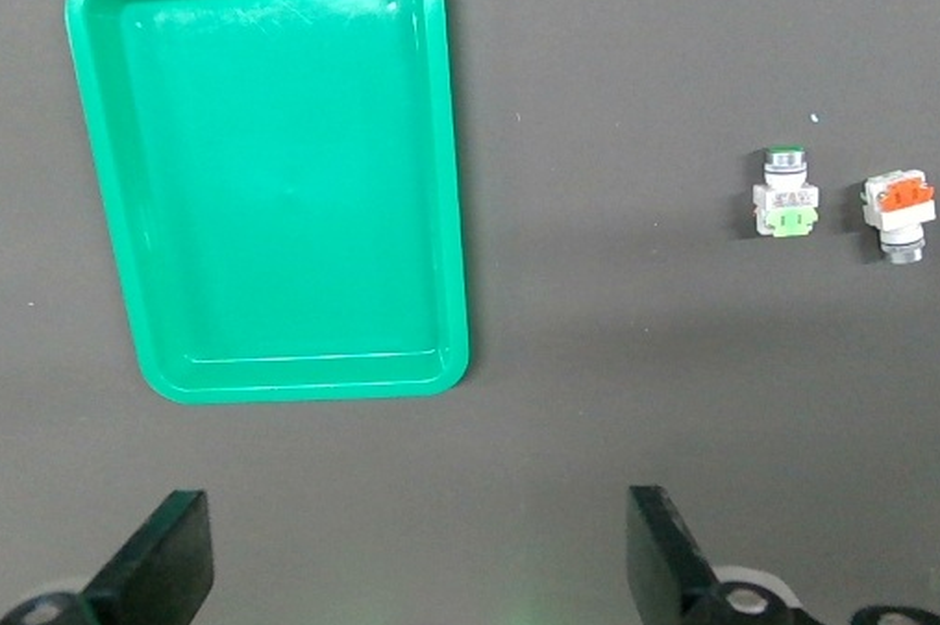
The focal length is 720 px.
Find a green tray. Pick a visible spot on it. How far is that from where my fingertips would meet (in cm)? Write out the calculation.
Where the fingertips would meet: at (421, 535), depth: about 16.4 cm
Green tray: at (265, 89), depth: about 53.3 cm
Ahead = object depth - fingertip depth = 53.3 - 16.4 = 36.9 cm
Right of the fingertips: about -13.9 cm
Down from the fingertips: about -19.3 cm
Distance = sqrt(ahead^2 + right^2 + down^2) = sqrt(36.9^2 + (-13.9)^2 + (-19.3)^2) = 43.9 cm
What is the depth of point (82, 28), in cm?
50.1
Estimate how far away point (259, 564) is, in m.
0.661
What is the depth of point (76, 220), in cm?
57.0
